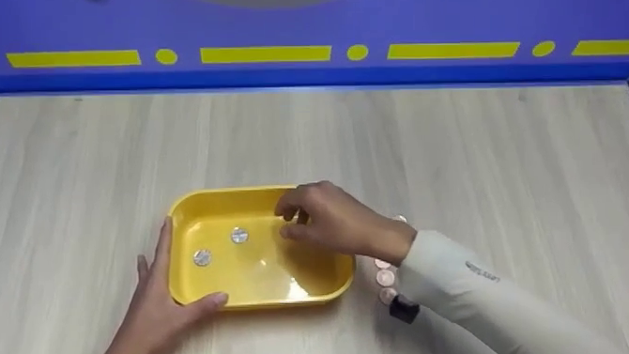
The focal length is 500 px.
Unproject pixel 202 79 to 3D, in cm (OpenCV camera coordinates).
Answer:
(-19.4, -16.9, 84.6)

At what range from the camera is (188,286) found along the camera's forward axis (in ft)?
2.176

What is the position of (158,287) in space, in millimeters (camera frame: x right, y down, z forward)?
(-187, 132, 585)

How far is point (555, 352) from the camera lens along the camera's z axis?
0.471 meters

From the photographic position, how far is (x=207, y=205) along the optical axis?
718 millimetres

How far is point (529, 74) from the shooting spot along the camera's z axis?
913 mm

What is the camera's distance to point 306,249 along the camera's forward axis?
70.1 cm

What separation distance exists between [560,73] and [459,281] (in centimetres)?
58.7

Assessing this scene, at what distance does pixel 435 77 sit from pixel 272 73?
28.9 centimetres

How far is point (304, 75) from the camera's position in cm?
86.8

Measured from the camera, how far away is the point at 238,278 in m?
0.675

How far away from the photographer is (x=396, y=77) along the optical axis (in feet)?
2.902

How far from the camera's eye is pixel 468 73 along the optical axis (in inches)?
35.24

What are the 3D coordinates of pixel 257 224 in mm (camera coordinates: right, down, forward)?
(-84, 69, 720)
